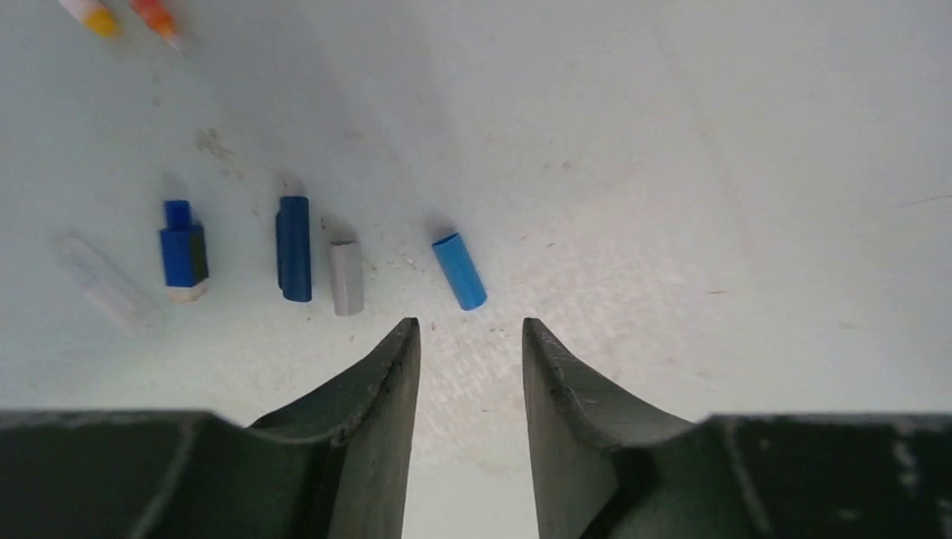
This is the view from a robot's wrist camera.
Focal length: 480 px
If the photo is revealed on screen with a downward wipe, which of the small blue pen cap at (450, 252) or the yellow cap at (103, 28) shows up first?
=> The yellow cap
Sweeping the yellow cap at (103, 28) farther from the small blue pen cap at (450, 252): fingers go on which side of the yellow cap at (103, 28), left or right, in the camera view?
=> Right
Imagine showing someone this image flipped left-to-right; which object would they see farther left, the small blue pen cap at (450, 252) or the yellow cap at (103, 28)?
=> The small blue pen cap
